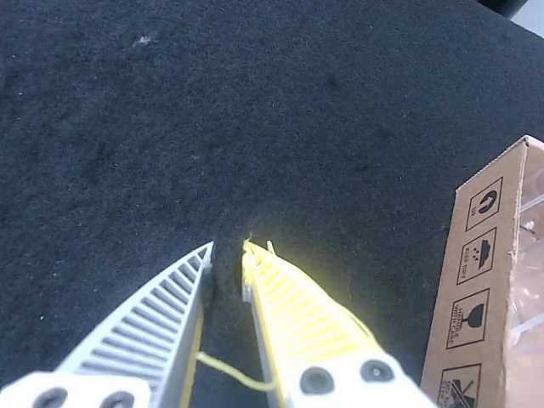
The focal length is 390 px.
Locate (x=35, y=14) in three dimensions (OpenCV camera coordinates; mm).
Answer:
(-137, -111, 232)

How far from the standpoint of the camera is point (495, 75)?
0.293 meters

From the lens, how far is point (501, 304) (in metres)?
0.138

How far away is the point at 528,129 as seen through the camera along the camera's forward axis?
268 millimetres

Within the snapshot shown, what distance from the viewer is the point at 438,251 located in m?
0.204

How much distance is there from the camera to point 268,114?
0.227 metres

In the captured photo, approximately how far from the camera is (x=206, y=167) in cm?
20.0

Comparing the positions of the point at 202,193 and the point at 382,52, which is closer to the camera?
the point at 202,193

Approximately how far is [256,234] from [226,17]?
16.2 centimetres

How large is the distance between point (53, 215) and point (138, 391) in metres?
0.125

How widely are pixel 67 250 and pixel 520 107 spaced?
305 mm

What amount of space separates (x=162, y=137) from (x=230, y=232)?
64mm

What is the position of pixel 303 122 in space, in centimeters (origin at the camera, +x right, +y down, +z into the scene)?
(2.4, -4.5, 22.9)

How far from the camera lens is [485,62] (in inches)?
11.73

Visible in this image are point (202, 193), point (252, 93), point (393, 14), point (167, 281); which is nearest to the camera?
point (167, 281)

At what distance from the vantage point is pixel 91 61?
219mm

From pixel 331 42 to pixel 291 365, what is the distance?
9.52 inches

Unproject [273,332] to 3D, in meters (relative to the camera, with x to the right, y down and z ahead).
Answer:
(0.003, 0.034, 0.097)

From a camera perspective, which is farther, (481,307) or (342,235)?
(342,235)

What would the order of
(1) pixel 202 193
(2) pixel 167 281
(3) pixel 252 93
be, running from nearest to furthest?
(2) pixel 167 281 < (1) pixel 202 193 < (3) pixel 252 93

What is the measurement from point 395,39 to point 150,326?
0.907 feet

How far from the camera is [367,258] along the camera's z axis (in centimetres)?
19.3

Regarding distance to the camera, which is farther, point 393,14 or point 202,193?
point 393,14
